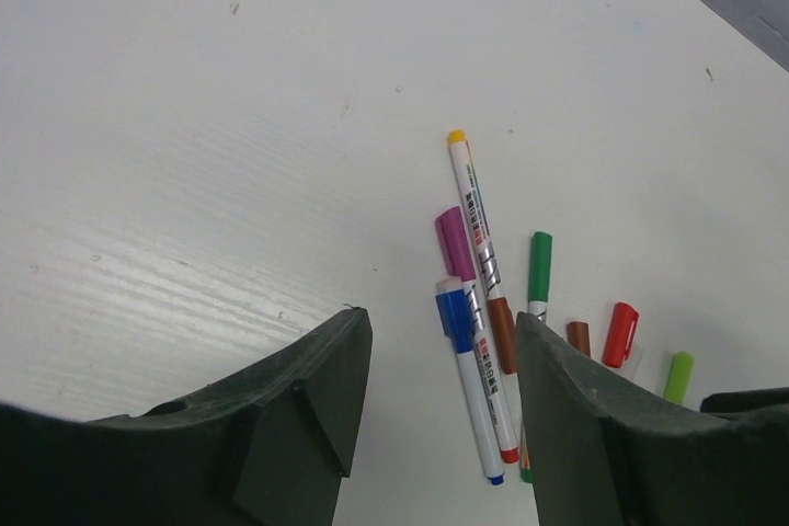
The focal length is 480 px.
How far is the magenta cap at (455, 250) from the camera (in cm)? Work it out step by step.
True span ≈ 3.9 cm
Opposite edges: (447, 210), (462, 281)
Apparent span = √((462 - 447)² + (281 - 210)²) = 73 px
Depth = focal length × true span / apparent span = 480 × 3.9 / 73 = 25.6 cm
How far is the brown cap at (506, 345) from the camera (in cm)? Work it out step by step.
True span ≈ 4.1 cm
Opposite edges: (497, 298), (512, 372)
Apparent span = √((512 - 497)² + (372 - 298)²) = 76 px
Depth = focal length × true span / apparent span = 480 × 4.1 / 76 = 25.9 cm
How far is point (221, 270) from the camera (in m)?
0.214
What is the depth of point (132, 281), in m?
0.199
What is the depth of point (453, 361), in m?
0.255
